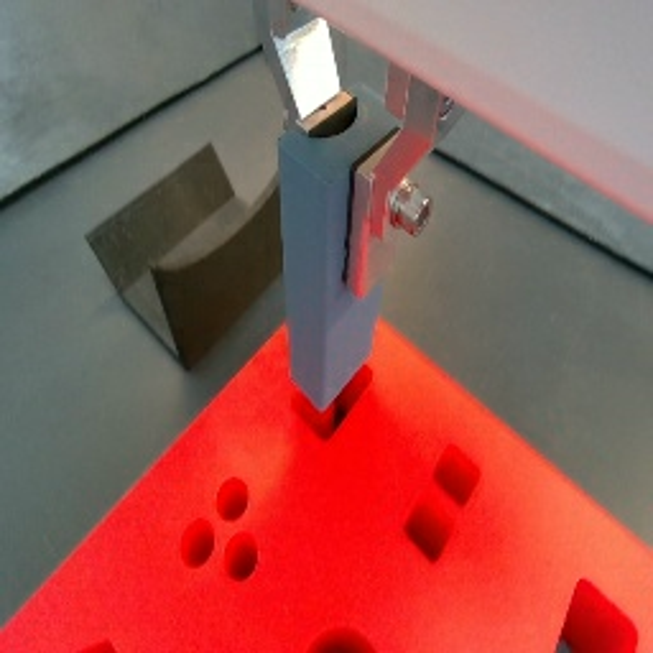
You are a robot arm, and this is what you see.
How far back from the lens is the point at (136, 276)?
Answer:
Approximately 306 mm
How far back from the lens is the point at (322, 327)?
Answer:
Approximately 153 mm
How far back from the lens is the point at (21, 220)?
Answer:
Approximately 348 mm
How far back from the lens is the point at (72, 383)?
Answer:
Approximately 269 mm
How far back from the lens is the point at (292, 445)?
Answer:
Approximately 196 mm
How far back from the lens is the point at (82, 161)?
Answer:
Approximately 392 mm
